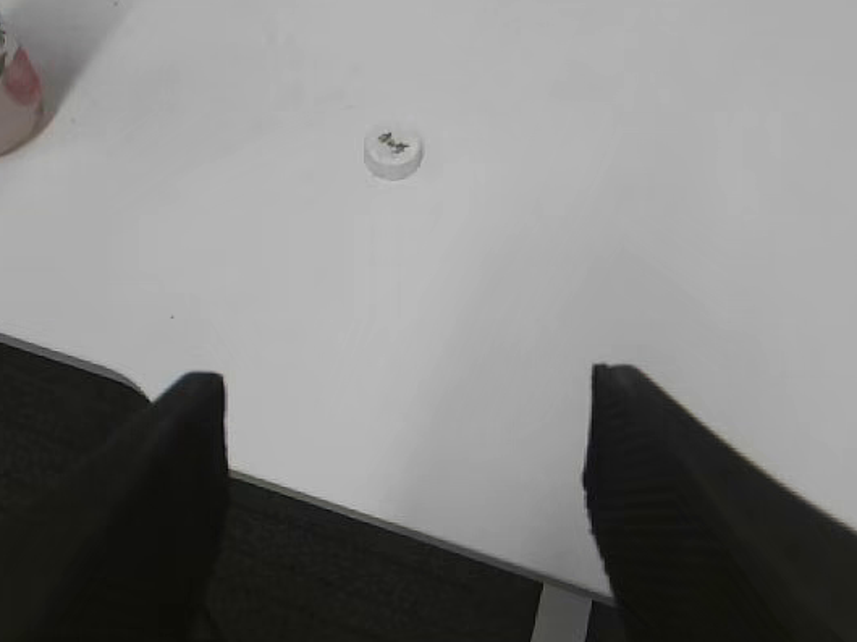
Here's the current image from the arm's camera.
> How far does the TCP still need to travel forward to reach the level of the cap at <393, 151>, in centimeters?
29.5
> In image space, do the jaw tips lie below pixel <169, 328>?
yes
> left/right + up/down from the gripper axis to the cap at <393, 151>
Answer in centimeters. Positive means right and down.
-0.5, 4.3
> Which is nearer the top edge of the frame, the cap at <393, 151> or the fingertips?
the cap at <393, 151>
